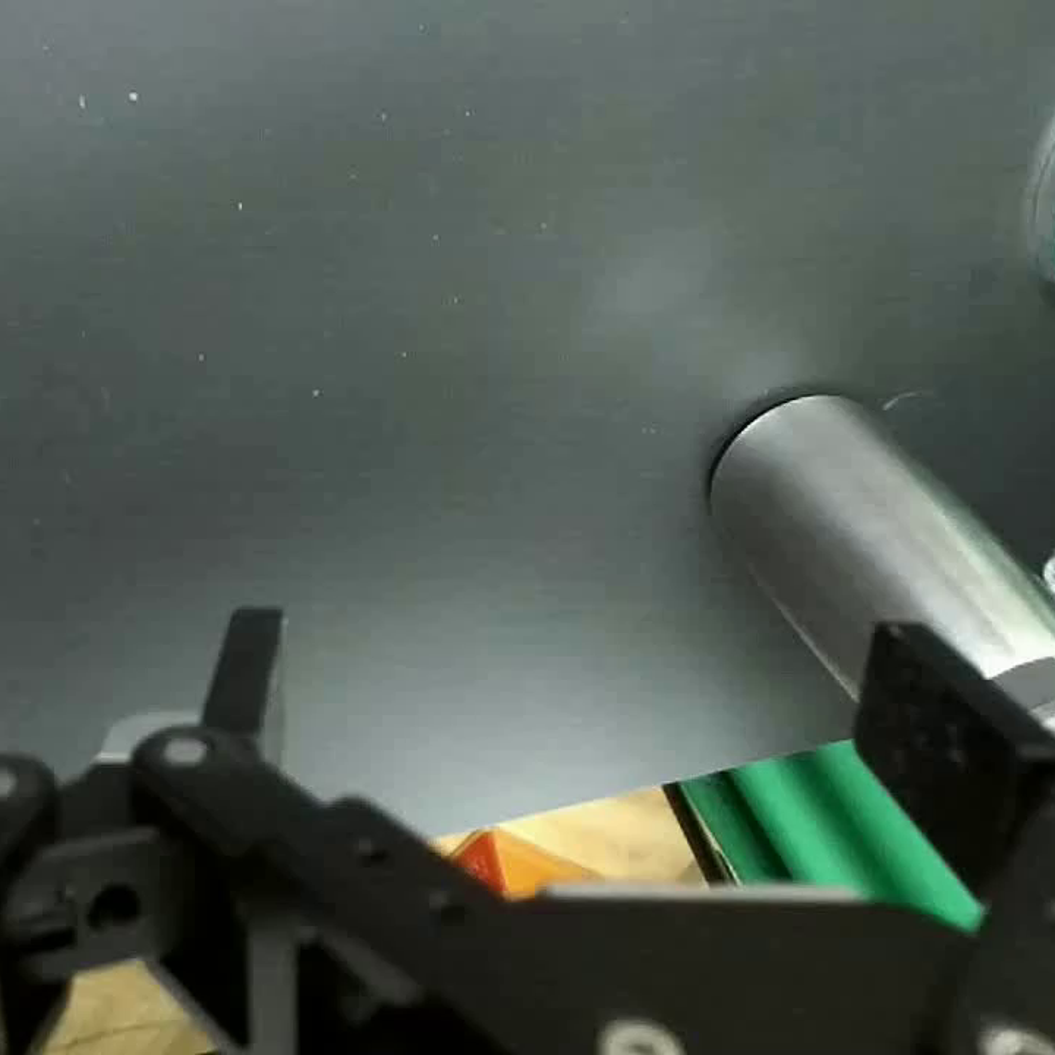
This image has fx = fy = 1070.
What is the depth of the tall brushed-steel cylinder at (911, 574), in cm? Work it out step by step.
True size ≈ 8.7 cm
Endpoints: (823, 661), (972, 515)
Size in pixels = √((972 - 823)² + (661 - 515)²) = 209 px
Depth = focal length × true size / size in pixels = 1070 × 8.7 / 209 = 44.5 cm
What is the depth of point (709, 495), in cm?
57.3
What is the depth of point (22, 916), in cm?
10.0
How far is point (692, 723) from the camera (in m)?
0.676
